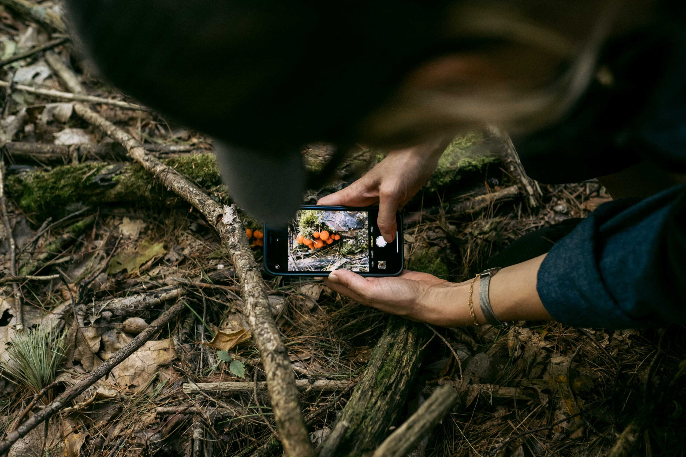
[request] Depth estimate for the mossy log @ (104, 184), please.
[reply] Approx. 57.9 cm.
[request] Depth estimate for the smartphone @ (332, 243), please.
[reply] Approx. 52.8 cm.
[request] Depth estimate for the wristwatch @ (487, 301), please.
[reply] Approx. 41.8 cm.
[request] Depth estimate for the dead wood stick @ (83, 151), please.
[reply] Approx. 63.1 cm.
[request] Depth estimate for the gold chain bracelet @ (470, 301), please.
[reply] Approx. 42.6 cm.
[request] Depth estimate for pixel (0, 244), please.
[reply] Approx. 57.2 cm.
